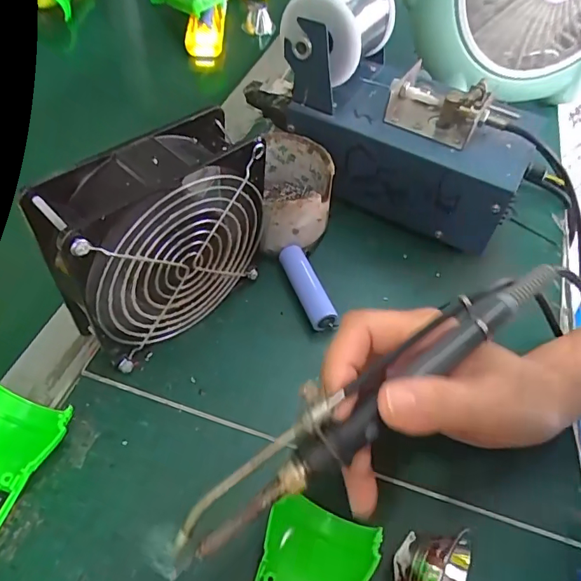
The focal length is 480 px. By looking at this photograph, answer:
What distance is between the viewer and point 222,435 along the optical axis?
0.271 meters

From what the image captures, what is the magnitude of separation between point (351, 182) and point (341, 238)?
0.149 feet

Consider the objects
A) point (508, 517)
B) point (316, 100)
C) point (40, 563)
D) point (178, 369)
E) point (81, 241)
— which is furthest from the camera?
point (316, 100)

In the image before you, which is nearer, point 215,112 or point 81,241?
point 81,241

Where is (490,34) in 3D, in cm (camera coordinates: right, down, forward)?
(20.3, -26.1, 48.6)

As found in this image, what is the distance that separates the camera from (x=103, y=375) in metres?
0.288

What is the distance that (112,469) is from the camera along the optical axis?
25.5 cm

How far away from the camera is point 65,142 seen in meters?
1.073

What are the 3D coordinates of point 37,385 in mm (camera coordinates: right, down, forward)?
(-148, 56, 280)

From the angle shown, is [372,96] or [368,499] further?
[372,96]

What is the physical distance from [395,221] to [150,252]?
0.702 feet

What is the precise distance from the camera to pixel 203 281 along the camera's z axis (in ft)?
0.949

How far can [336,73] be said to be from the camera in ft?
1.168

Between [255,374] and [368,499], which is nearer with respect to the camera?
[368,499]

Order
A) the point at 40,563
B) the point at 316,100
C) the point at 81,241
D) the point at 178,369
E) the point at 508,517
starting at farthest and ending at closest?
the point at 316,100, the point at 178,369, the point at 508,517, the point at 40,563, the point at 81,241

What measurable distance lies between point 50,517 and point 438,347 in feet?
0.682

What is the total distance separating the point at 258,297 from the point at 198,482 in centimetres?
12.8

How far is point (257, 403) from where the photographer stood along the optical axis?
28.7 cm

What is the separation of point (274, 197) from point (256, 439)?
7.74 inches

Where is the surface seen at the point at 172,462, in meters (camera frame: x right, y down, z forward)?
(-0.064, 0.094, 0.261)

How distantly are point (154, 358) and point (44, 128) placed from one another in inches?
37.89

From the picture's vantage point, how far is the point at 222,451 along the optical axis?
0.872 feet

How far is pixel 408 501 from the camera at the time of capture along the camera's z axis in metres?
0.260
